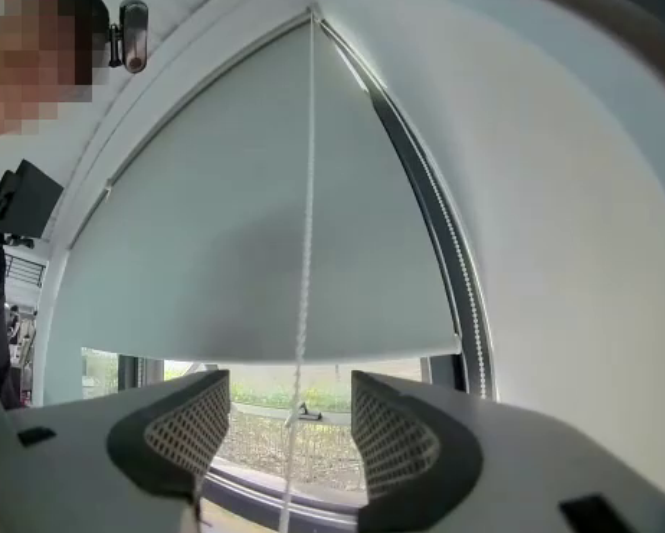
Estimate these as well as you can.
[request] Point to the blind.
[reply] 262,235
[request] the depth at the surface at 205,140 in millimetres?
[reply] 638 mm.
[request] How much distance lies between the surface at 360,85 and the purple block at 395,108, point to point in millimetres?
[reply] I don't see any purple block in this image.
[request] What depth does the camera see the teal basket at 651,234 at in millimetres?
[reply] I'd need a view that shows the teal basket, and this one doesn't.
